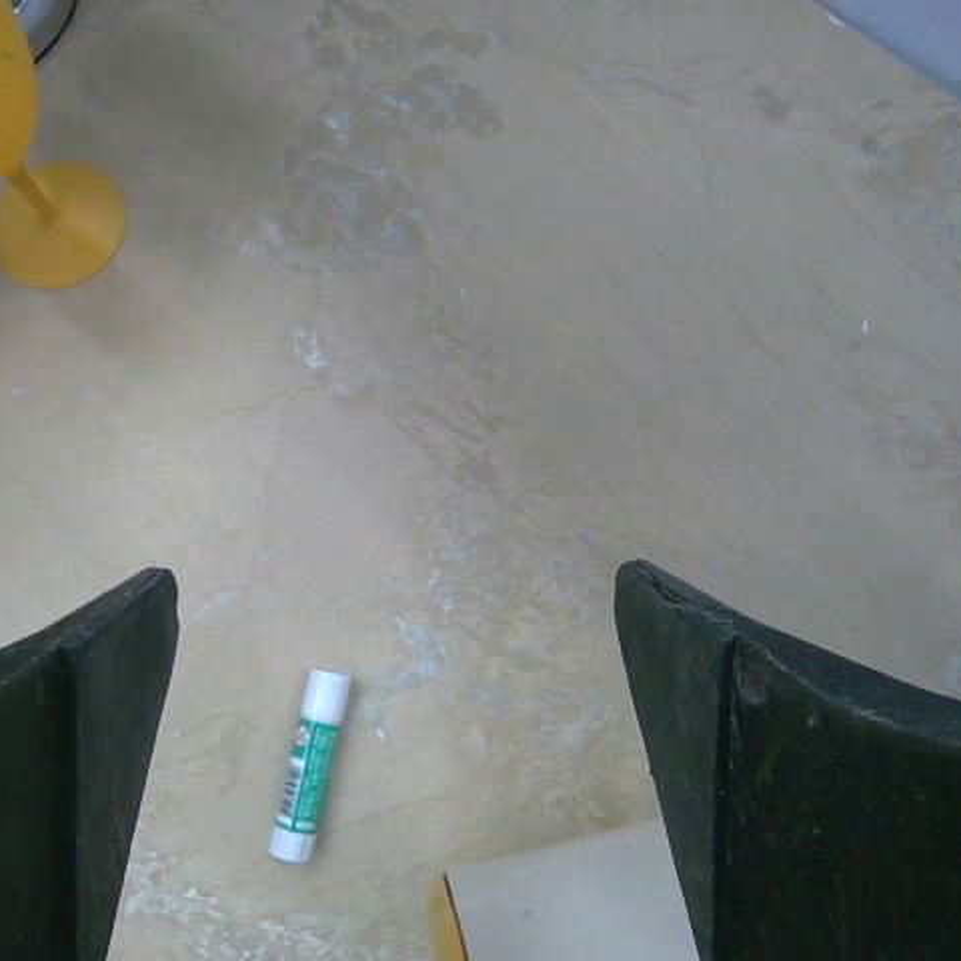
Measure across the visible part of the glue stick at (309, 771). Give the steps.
Physical size ≈ 8.2 cm
Edge pixels: (289, 862), (332, 672)
Size in the image = √((332 - 289)² + (862 - 672)²) = 195 px
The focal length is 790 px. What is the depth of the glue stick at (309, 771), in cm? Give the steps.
Distance = focal length · physical size / size in the image = 790 · 8.2 / 195 = 33.2 cm
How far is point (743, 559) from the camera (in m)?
0.378
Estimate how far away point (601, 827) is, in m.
0.355
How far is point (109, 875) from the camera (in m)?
0.115
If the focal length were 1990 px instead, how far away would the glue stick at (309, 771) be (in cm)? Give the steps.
Distance = focal length · physical size / size in the image = 1990 · 8.2 / 195 = 83.7 cm
